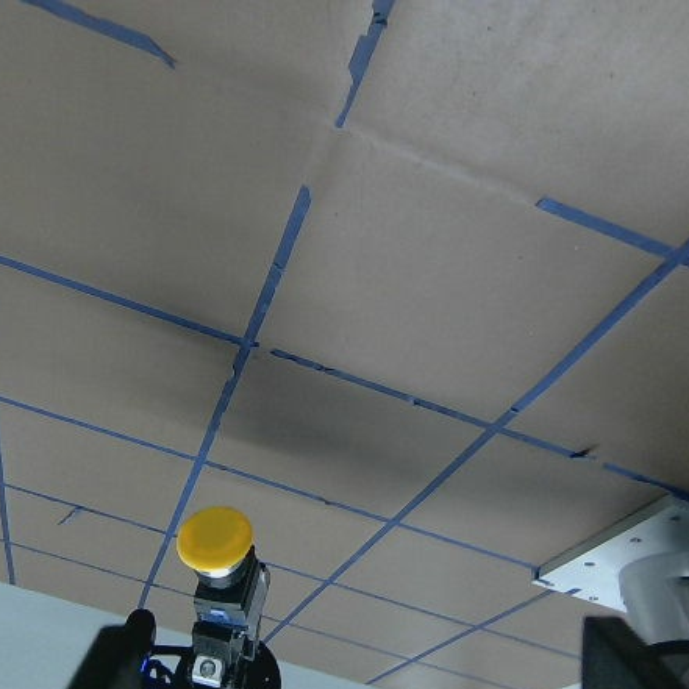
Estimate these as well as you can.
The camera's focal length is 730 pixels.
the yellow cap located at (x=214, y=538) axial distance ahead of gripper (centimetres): 39.0
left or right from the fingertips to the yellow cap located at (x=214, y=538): left
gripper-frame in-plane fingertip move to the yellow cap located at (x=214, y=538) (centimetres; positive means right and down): [-8.4, 10.8]
